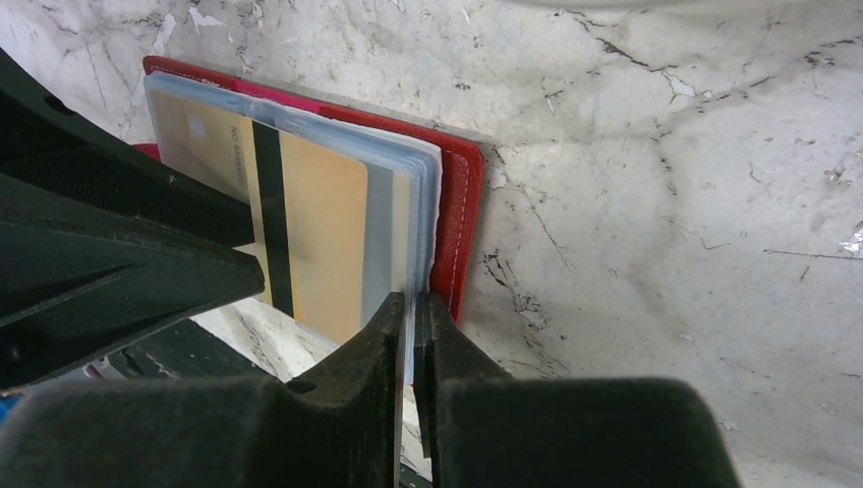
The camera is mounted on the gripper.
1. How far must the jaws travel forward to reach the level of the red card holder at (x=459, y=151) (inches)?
0.8 in in the pointing direction.
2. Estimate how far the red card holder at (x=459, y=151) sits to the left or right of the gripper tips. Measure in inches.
Roughly 0.6 in to the right.
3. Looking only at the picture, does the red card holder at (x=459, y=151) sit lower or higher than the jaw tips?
In the picture, the red card holder at (x=459, y=151) appears higher than the jaw tips.
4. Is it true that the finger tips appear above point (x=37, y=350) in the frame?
Yes.
